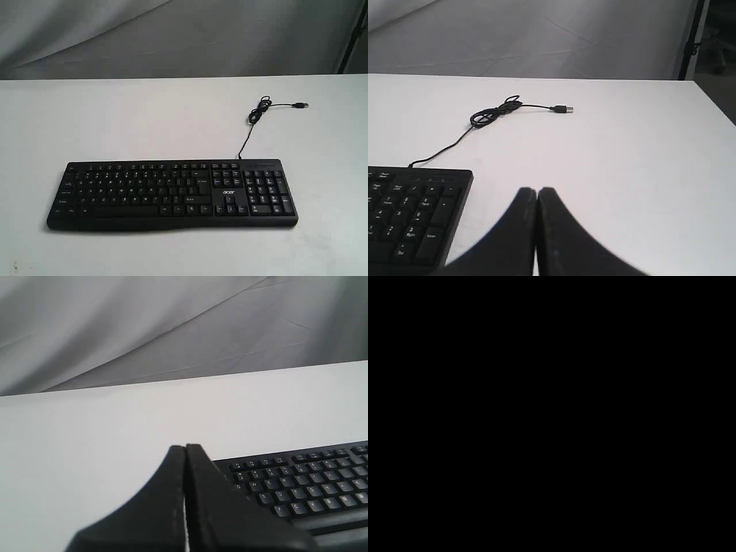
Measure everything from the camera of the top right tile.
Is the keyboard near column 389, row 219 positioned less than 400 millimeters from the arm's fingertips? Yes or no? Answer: yes
